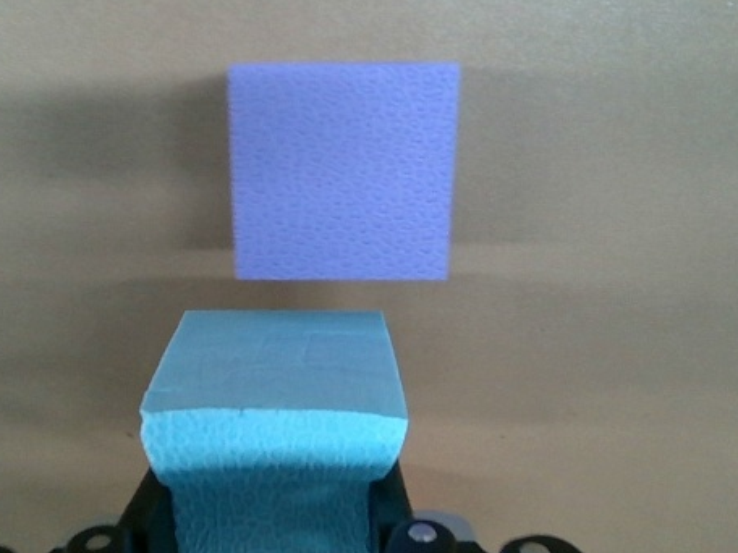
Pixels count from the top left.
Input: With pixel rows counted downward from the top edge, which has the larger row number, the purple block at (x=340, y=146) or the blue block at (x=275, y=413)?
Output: the blue block
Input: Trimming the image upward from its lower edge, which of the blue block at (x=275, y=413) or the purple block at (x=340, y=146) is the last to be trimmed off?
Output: the purple block
